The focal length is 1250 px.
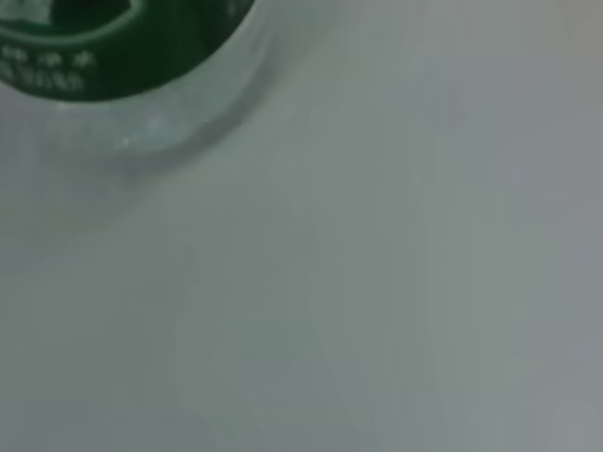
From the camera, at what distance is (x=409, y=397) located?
21.4 cm

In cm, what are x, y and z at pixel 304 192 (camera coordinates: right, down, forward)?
(0.1, -0.6, 23.1)

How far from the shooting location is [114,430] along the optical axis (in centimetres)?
21.6

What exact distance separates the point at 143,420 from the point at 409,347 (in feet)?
0.158

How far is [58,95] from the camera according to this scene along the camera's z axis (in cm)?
20.4

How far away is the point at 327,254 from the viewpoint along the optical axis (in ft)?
0.741

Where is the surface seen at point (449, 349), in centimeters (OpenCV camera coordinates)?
(2.6, 2.2, 21.7)

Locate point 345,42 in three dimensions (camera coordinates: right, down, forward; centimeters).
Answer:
(0.8, -3.5, 24.4)

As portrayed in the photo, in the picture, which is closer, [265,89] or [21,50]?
[21,50]

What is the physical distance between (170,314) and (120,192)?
0.087ft

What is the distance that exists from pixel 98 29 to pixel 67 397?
6.8 cm

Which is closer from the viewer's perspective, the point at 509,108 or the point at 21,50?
the point at 21,50

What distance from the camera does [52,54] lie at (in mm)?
192

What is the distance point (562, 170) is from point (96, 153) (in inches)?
3.33

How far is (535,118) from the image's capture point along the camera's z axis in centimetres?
23.4

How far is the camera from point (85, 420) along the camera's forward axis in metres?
0.217

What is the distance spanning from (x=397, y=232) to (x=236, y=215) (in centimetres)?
3.0

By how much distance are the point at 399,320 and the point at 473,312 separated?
13mm

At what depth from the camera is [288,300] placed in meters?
0.223

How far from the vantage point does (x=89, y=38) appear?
188 mm

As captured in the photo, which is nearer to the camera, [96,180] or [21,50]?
[21,50]
